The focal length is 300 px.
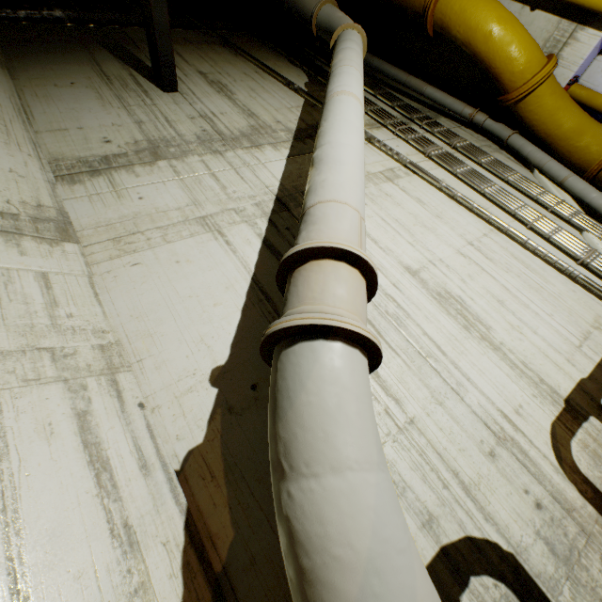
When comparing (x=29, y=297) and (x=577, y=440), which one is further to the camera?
(x=577, y=440)

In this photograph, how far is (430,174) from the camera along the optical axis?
4969mm

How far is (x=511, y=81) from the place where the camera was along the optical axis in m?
5.55

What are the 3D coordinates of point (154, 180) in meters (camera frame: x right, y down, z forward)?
(-1.87, -1.55, 3.85)

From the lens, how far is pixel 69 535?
1.51m

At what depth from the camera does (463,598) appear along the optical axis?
1.91m

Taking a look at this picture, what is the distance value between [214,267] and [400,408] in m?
2.25

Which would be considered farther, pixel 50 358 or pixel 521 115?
pixel 521 115

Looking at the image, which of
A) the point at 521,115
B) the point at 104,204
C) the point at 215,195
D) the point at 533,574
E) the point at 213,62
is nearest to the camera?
the point at 533,574

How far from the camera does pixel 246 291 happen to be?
10.0 feet

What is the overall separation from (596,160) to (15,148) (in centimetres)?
899

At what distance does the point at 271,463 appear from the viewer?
126cm

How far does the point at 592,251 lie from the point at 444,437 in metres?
4.04

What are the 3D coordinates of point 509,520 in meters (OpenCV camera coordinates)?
(1.54, 1.62, 2.23)

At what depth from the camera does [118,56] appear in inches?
233

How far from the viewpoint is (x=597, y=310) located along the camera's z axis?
3.86 meters

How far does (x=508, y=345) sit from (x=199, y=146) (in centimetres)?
485

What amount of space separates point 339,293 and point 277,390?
578mm

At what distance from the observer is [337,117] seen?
2918 mm

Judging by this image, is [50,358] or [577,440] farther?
[577,440]

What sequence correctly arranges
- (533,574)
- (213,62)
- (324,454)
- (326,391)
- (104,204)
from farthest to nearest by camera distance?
(213,62) > (104,204) > (533,574) > (326,391) > (324,454)

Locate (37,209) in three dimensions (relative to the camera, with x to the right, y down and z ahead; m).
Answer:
(-2.64, -0.92, 3.01)

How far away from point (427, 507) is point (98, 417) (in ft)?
7.81
